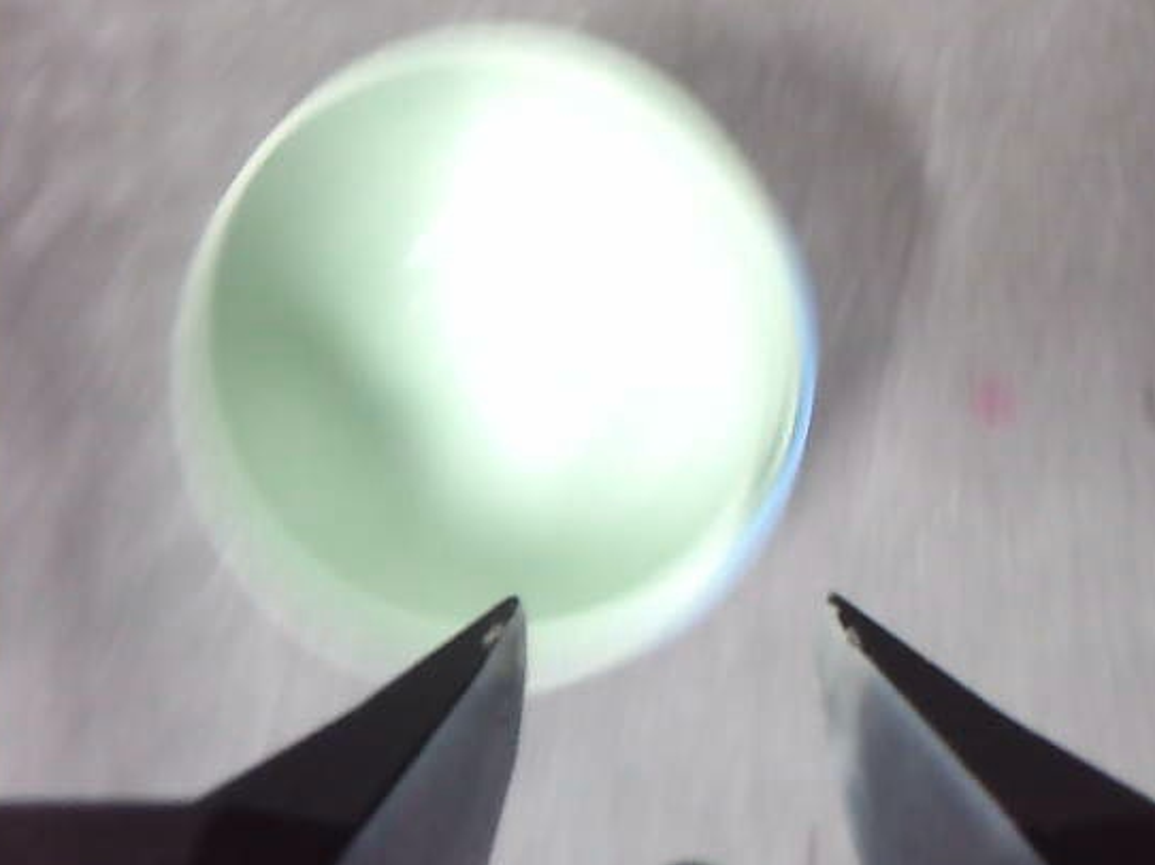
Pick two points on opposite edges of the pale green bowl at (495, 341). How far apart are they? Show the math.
Real size ≈ 14.0 cm
Edge pixels: (180, 322), (810, 386)
Size in pixels = √((810 - 180)² + (386 - 322)²) = 633 px
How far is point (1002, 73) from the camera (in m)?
0.256
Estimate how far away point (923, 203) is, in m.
0.260
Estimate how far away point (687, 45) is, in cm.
28.3
